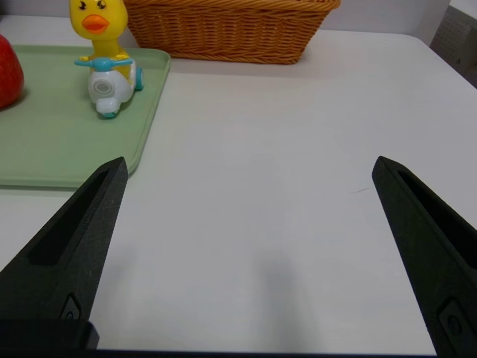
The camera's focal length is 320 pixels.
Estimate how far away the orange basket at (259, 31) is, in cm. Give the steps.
Actual size ≈ 23.9 cm
Opposite edges: (131, 32), (315, 32)
Size in the image = 315 - 131 = 184 px
Distance = focal length · actual size / size in the image = 320 · 23.9 / 184 = 41.6 cm
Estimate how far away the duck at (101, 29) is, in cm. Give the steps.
Actual size ≈ 4.5 cm
Opposite edges: (74, 30), (124, 29)
Size in the image = √((124 - 74)² + (30 - 29)²) = 50 px
Distance = focal length · actual size / size in the image = 320 · 4.5 / 50 = 28.8 cm
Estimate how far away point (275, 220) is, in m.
0.24
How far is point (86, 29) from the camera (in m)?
0.28
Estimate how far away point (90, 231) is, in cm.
8.6
